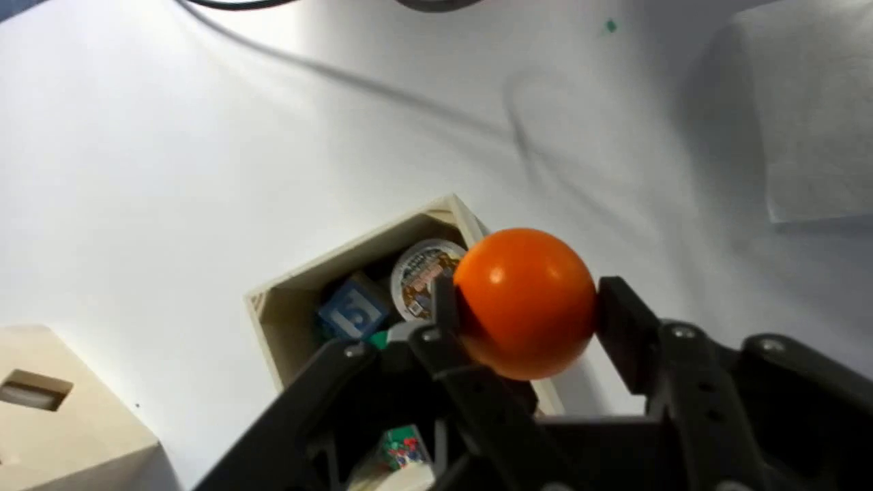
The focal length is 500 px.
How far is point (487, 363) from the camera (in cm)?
15.6
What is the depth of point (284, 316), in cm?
29.2
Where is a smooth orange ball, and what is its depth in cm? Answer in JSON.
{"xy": [525, 303], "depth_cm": 14.8}
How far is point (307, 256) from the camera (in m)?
0.339
